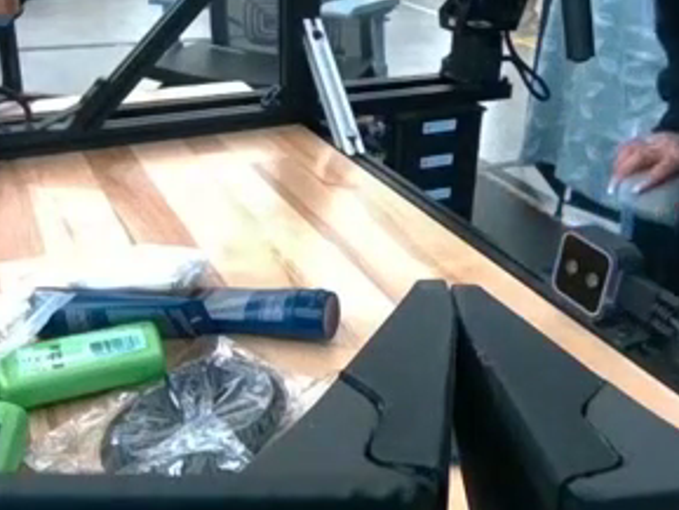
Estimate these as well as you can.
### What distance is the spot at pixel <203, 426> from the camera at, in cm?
Looking through the camera, the spot at pixel <203, 426> is about 36.8 cm away.

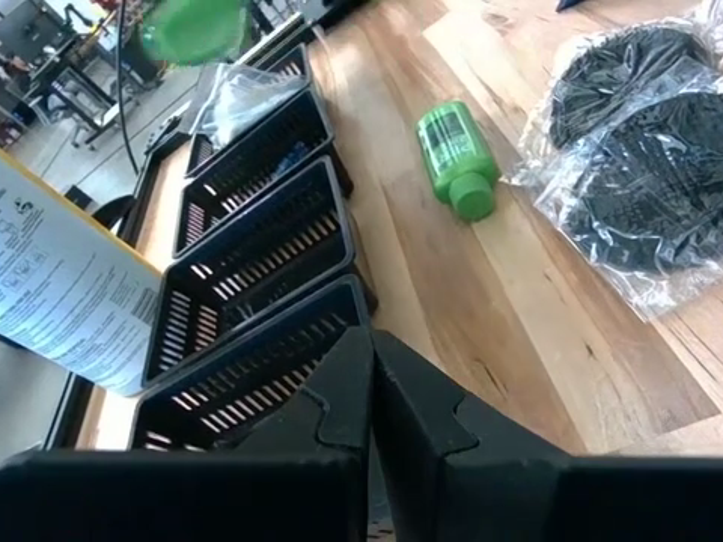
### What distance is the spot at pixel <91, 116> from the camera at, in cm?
Looking through the camera, the spot at pixel <91, 116> is about 516.1 cm away.

